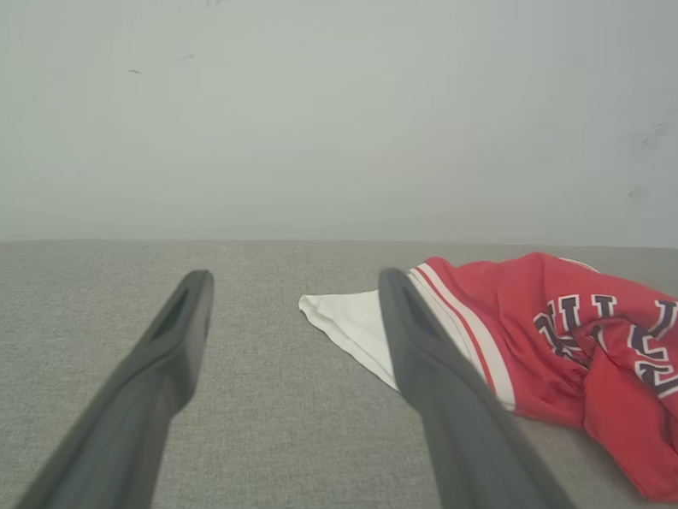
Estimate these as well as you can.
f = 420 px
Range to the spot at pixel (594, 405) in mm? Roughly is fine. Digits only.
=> 249
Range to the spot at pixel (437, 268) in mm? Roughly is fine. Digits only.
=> 391
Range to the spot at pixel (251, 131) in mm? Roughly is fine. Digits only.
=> 601
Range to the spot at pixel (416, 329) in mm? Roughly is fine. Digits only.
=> 85
